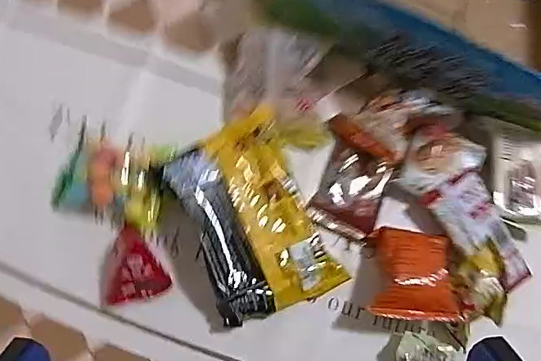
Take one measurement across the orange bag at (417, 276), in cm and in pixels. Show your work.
Actual size ≈ 7.8 cm
Endpoints: (413, 320), (421, 233)
Apparent size = sqrt((421 - 413)^2 + (320 - 233)^2) = 87 px
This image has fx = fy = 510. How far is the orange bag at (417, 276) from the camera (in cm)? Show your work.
Distance from the camera = focal length * actual size / apparent size = 510 * 7.8 / 87 = 45.7 cm
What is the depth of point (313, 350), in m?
0.431
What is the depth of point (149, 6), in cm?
48.9
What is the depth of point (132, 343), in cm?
40.7
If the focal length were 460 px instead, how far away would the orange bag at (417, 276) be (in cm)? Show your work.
Distance from the camera = focal length * actual size / apparent size = 460 * 7.8 / 87 = 41.2 cm
